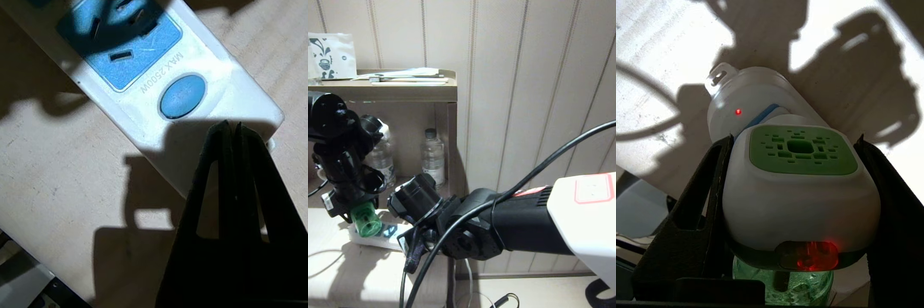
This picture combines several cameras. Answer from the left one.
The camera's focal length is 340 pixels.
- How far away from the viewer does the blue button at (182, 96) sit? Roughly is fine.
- Approx. 14cm.
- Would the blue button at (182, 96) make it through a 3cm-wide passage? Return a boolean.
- True
